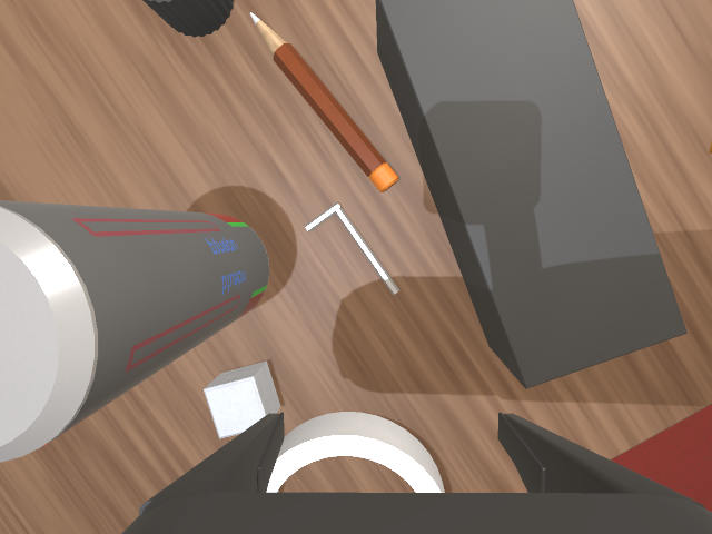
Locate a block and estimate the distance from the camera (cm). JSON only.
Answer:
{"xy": [528, 180], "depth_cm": 14.6}

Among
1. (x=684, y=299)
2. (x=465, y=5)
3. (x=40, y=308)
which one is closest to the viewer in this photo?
(x=40, y=308)

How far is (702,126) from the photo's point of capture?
19.1cm

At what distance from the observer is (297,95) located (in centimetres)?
20.1

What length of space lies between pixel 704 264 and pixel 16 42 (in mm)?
345

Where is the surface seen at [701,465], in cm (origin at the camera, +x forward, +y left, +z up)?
(101.1, -82.3, -47.3)

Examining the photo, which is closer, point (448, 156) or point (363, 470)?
point (448, 156)

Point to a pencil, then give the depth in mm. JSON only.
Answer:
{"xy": [327, 108], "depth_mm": 191}

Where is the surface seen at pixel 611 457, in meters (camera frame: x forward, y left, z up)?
(0.209, -0.126, -0.094)

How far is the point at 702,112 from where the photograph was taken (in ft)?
0.625

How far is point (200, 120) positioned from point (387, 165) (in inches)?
3.68

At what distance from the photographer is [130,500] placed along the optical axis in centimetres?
22.8

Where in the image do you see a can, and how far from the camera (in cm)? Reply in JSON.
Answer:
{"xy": [108, 305], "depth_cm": 8.6}

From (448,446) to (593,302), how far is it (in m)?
0.108

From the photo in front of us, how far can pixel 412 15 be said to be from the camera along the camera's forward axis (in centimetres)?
14.3

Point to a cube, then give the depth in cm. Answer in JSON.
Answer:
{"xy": [241, 398], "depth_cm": 19.2}

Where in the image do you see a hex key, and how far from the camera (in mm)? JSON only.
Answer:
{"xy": [357, 239], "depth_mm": 203}

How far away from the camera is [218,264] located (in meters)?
0.145

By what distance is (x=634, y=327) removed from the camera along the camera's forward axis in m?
0.148

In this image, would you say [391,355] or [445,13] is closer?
[445,13]

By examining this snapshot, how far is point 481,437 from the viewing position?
0.212 m

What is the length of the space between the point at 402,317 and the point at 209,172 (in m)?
0.118
